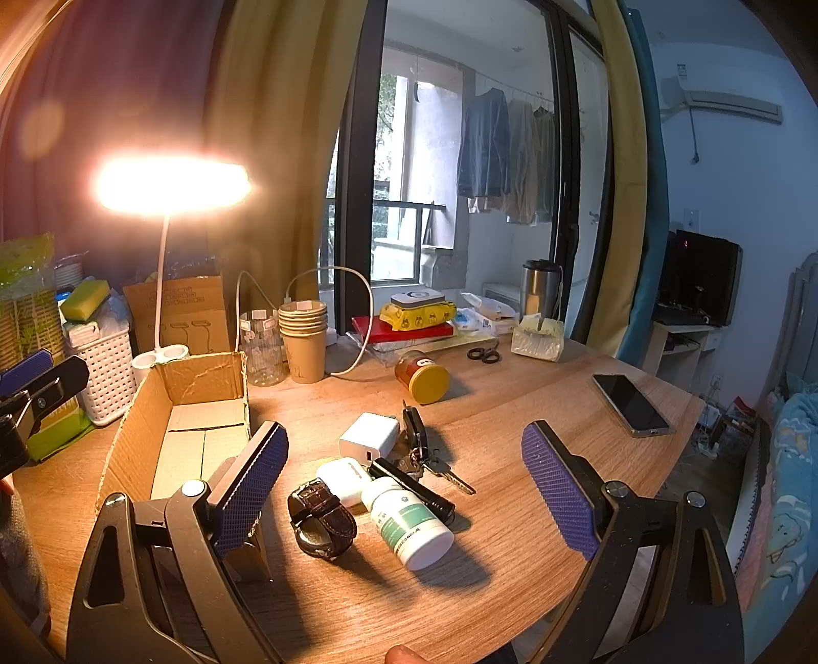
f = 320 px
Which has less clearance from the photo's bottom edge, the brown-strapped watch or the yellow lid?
the brown-strapped watch

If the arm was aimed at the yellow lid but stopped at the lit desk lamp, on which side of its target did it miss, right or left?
left

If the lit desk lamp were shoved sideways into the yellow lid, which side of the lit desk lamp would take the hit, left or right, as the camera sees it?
right

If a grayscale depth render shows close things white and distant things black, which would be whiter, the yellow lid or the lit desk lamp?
the lit desk lamp

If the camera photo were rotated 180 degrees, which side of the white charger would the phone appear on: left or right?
left

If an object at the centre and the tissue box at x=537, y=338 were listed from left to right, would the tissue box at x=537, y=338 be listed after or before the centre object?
after

